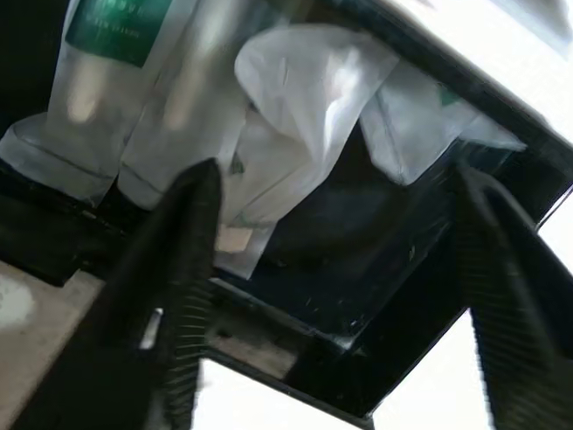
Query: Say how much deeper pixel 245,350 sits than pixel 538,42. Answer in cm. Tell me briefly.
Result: Roughly 6.6 centimeters.
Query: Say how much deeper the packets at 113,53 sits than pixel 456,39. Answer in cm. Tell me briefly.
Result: Roughly 3.6 centimeters.
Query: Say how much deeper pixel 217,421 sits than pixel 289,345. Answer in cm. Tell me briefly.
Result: Roughly 6.1 centimeters.
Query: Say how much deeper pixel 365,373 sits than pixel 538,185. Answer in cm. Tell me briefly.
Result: Roughly 4.1 centimeters.
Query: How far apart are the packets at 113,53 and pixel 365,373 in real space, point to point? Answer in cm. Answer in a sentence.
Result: I get 15.1 centimeters.
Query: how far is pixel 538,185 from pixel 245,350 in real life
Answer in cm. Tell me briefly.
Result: Roughly 11.8 centimeters.
